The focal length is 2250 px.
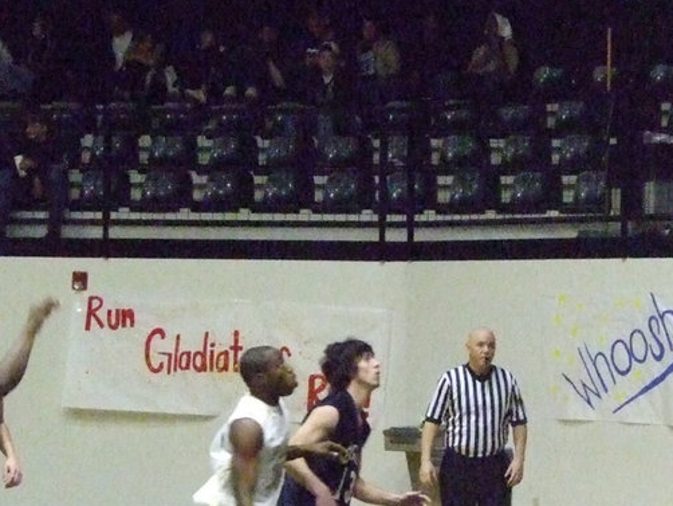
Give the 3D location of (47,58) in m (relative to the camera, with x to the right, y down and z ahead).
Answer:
(-3.07, -2.06, 24.21)

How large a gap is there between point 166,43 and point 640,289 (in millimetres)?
10352

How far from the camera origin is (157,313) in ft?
65.9

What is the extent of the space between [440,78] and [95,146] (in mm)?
3448

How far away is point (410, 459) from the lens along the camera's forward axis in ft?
61.7

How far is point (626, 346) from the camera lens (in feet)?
57.3

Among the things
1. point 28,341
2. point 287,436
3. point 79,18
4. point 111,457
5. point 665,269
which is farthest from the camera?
point 79,18

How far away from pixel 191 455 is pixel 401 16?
7.45m

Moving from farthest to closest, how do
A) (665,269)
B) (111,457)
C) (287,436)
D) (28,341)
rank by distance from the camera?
(111,457) > (665,269) > (287,436) > (28,341)

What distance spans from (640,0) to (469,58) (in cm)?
203

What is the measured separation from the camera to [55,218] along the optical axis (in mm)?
20823

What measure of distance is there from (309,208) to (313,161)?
533 mm

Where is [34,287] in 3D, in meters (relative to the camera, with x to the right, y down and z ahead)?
(-2.70, 0.31, 20.33)

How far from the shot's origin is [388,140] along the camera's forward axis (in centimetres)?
2036

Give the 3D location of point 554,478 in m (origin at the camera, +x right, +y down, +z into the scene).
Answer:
(1.76, 1.82, 18.08)

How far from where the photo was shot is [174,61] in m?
25.7

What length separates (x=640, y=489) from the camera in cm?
1738

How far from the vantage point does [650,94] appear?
18.8 m

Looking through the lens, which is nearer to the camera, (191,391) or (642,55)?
(191,391)

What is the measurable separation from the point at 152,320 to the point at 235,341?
829 millimetres

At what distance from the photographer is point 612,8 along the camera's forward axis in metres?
24.5

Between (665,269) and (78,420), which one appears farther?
(78,420)

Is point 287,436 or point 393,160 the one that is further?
point 393,160
